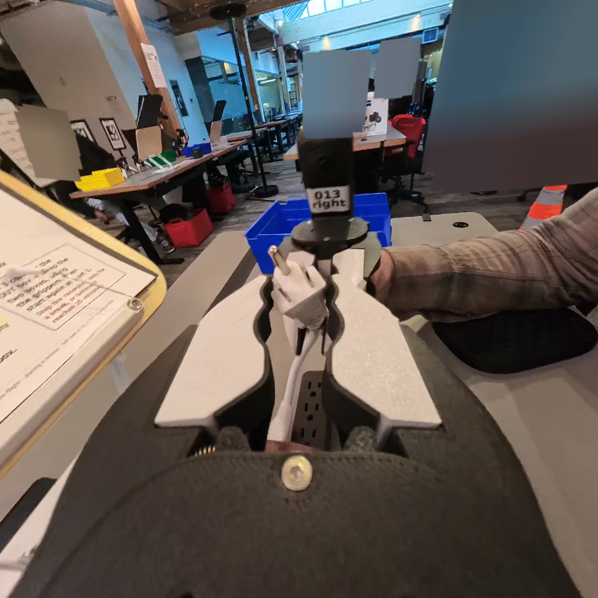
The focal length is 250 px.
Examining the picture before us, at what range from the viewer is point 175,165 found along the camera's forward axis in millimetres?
2446

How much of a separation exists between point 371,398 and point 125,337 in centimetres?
24.5

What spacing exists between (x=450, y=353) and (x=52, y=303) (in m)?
0.45

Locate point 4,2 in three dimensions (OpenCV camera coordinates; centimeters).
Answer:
(-525.1, -529.0, 447.4)

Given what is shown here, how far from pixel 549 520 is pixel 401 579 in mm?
297

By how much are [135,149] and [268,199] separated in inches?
67.92

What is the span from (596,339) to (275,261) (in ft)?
1.44

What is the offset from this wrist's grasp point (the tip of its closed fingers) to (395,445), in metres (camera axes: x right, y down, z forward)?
(0.023, 0.046, -0.083)

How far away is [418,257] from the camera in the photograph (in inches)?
12.56

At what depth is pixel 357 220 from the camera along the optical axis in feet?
0.80

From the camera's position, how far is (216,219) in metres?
3.20

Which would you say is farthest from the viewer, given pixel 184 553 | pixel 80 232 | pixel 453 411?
pixel 80 232

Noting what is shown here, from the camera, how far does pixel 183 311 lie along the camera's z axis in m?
0.52

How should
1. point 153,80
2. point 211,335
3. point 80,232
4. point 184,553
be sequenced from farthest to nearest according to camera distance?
point 153,80
point 80,232
point 211,335
point 184,553

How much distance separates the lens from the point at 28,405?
0.515ft

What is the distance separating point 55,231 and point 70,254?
0.102 ft

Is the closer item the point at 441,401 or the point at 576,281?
the point at 441,401

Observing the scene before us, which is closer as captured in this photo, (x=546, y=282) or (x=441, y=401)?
(x=441, y=401)

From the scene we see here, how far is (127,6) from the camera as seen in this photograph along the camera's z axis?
3.02 meters

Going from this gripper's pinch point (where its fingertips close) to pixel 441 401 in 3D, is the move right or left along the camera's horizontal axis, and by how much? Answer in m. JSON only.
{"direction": "right", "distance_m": 0.037}

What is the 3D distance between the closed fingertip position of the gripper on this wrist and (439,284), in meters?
0.26

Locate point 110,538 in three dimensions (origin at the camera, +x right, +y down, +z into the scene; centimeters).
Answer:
(-3.1, 3.9, 4.1)

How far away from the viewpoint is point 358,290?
0.11m

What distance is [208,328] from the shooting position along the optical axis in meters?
0.09

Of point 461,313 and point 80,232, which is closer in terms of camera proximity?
point 80,232

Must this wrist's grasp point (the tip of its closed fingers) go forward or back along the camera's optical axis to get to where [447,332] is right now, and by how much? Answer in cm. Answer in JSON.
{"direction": "forward", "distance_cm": 21.6}

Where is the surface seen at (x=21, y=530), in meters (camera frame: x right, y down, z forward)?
(-0.282, 0.235, 0.255)
